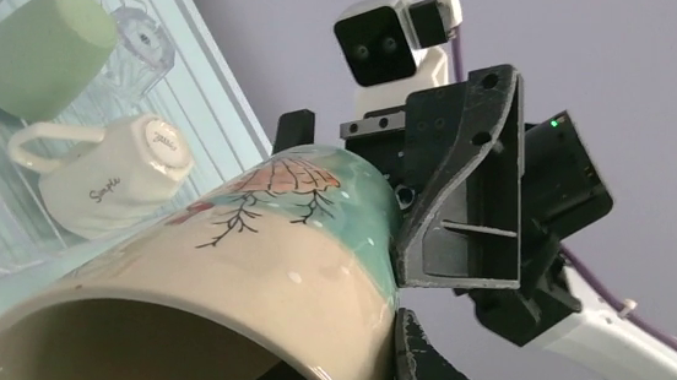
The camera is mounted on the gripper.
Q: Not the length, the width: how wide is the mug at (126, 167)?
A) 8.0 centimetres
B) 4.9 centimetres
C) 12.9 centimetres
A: C) 12.9 centimetres
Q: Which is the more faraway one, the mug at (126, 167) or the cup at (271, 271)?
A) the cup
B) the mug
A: B) the mug
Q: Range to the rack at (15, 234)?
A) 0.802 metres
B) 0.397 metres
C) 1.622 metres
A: B) 0.397 metres
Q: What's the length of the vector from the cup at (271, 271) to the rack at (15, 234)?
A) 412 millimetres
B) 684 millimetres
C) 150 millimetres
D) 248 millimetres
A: A) 412 millimetres
